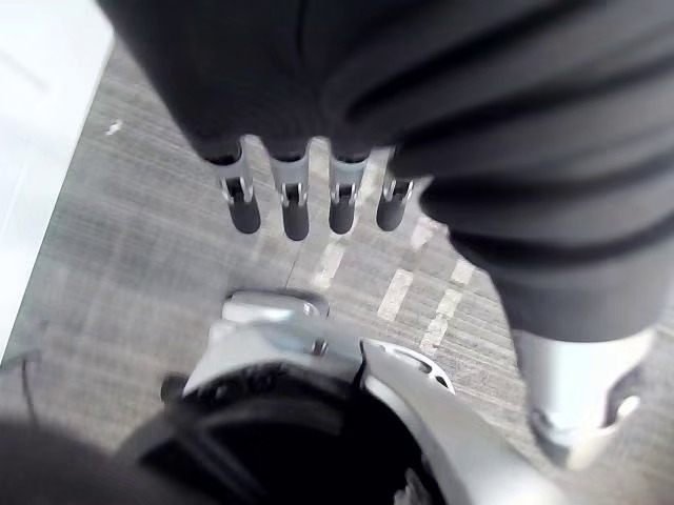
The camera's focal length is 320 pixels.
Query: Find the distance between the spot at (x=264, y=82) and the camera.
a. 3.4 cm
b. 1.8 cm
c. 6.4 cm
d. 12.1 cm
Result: c
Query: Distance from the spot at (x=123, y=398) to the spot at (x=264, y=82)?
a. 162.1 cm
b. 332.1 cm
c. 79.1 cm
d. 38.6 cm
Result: c
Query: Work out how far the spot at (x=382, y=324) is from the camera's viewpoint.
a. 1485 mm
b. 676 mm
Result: b
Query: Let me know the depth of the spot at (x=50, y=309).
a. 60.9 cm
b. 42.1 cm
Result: a
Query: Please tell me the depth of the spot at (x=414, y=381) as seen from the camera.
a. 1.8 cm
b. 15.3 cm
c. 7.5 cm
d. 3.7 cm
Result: c
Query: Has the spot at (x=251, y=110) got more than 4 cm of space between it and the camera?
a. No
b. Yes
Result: b
